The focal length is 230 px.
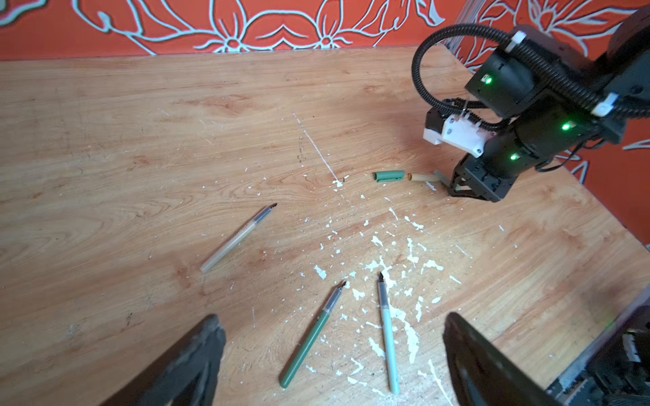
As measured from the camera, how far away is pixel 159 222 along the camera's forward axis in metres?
0.29

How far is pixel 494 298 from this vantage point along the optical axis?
336 mm

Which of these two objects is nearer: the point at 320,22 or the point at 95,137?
the point at 95,137

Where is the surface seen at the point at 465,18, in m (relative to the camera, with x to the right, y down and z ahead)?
(0.435, -0.531, 0.724)

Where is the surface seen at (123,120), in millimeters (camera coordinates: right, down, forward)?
(-325, -112, 360)

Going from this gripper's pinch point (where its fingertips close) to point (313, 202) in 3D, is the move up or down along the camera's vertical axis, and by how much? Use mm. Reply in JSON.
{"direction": "up", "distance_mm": 41}

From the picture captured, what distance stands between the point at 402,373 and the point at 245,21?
2.111 feet

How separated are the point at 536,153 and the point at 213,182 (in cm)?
42.6

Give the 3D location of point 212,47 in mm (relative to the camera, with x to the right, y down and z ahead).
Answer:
(-252, -301, 492)

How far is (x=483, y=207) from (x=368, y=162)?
0.23m

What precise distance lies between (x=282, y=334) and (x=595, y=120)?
0.39 m

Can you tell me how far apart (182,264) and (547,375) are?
485 millimetres

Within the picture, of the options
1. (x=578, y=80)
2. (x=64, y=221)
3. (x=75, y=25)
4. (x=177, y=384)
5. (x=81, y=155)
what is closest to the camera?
(x=177, y=384)

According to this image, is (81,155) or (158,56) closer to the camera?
(81,155)

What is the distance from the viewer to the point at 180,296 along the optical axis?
261mm

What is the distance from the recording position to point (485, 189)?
1.069 ft

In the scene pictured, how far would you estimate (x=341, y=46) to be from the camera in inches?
24.53

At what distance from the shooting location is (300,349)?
0.831 ft

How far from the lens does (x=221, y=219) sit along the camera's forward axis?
0.31m

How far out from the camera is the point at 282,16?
508mm

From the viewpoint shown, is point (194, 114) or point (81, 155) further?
point (194, 114)

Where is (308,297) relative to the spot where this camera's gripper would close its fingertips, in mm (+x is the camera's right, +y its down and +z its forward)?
(-26, 69, 192)

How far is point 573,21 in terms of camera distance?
1.746 ft

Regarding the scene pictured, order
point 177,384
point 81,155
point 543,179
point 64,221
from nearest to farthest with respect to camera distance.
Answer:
point 177,384
point 64,221
point 81,155
point 543,179

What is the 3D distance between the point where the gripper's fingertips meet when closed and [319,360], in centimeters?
20.3

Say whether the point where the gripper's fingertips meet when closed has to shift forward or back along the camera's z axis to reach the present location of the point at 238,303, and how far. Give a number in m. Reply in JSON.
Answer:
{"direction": "forward", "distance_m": 0.174}

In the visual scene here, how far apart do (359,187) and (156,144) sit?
325 mm
